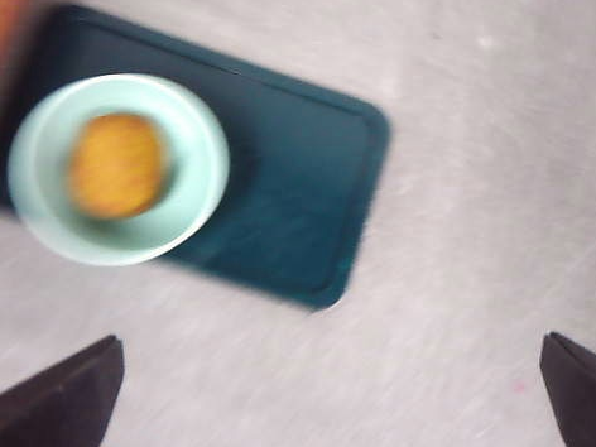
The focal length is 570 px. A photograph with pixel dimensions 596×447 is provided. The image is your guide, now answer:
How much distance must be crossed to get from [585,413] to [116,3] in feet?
1.405

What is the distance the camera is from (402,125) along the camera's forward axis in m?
0.431

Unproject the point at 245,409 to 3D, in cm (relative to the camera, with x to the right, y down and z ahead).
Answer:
(-3.6, 12.7, 39.5)

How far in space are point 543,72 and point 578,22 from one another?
0.056 m

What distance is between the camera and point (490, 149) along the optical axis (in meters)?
0.432

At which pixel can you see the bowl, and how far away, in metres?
(193, 179), 0.384 metres

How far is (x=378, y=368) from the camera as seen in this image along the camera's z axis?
40.3 cm

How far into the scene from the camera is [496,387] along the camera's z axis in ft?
1.328

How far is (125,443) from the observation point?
1.273 ft

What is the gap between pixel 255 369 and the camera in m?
0.399

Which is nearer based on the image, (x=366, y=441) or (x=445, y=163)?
(x=366, y=441)

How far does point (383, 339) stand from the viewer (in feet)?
1.332

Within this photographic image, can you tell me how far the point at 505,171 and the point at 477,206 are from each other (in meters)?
0.037

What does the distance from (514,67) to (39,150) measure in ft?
1.146

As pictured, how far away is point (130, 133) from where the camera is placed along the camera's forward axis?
0.367 m

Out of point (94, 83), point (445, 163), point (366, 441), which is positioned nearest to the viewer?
point (94, 83)

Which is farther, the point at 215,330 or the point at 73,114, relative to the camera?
the point at 215,330

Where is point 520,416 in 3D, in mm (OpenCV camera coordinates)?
(159, 138, 402)

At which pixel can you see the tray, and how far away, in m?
(298, 193), 0.415 m
